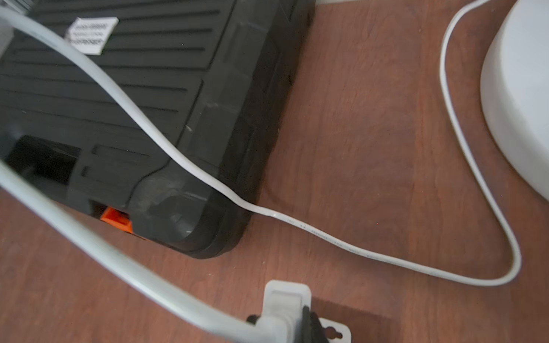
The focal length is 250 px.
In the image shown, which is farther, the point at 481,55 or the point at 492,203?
the point at 481,55

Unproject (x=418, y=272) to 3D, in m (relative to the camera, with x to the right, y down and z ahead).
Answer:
(0.096, 0.063, 0.157)

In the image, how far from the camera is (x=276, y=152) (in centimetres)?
22.9

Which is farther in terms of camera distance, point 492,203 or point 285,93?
point 285,93

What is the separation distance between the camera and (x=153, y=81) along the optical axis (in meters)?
0.196

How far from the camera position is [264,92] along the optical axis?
0.197 metres

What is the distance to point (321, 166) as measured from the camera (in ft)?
0.685

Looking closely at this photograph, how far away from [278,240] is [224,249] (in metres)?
0.044

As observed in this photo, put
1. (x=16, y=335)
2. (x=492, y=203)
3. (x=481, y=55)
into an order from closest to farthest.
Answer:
(x=492, y=203)
(x=481, y=55)
(x=16, y=335)

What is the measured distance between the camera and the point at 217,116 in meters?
0.170

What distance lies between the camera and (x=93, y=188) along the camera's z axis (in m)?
0.179

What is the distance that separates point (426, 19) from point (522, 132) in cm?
13.3

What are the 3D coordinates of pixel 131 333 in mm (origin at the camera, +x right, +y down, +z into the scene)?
(-126, 134, 218)

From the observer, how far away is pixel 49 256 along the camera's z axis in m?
0.289

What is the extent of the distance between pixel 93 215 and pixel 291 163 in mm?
157

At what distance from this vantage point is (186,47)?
0.198m

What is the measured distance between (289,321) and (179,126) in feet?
0.454

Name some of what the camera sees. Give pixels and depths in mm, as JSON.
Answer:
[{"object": "white plug", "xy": [284, 295], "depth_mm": 91}]
